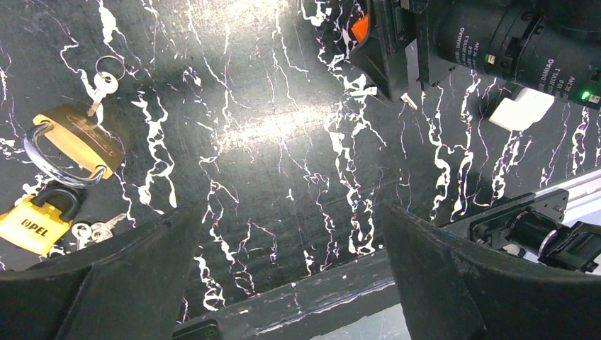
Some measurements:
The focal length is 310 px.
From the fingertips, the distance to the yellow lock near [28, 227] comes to 0.27 m.
